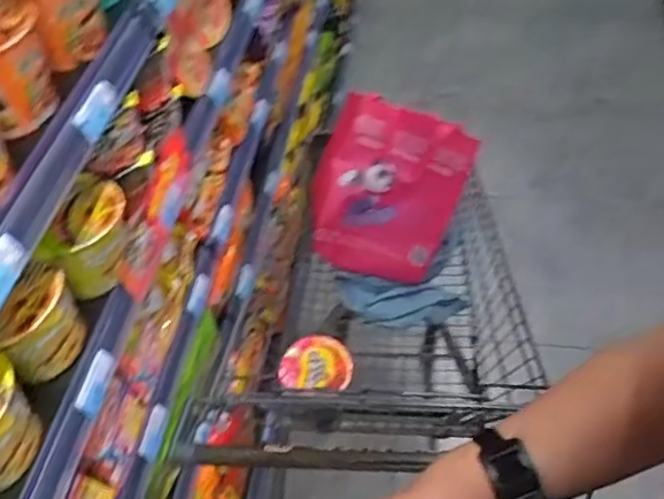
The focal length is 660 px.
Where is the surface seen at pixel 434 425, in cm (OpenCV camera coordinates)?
(19.9, 34.1, 126.9)

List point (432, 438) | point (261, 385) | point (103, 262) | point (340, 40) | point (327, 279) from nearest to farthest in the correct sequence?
point (103, 262)
point (261, 385)
point (432, 438)
point (327, 279)
point (340, 40)

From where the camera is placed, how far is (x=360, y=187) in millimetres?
1313

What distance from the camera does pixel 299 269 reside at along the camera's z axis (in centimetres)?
173.0

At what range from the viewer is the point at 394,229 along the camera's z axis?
135.3 centimetres

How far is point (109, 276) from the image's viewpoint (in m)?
0.890

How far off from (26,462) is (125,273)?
0.282 meters

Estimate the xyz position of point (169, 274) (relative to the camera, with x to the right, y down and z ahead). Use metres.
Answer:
(-0.290, 0.044, 1.172)

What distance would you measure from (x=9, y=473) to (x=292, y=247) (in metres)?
1.142

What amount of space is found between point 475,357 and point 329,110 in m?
1.333

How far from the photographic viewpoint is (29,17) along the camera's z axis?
692 millimetres

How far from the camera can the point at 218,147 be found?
1.371m

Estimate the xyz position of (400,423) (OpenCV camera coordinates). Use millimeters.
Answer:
(133, 339, 1280)

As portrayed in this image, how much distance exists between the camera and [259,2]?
1.460 m

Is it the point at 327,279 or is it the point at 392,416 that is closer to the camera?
the point at 392,416

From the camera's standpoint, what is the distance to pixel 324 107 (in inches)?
92.16

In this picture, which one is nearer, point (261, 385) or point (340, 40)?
point (261, 385)

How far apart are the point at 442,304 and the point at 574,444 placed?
88.8 cm

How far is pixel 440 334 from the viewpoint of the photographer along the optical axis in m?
1.376

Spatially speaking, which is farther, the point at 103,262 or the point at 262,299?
the point at 262,299

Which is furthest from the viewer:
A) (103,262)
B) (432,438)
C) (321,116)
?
(321,116)

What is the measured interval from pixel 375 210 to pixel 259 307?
496mm

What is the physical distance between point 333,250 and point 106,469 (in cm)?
63.2
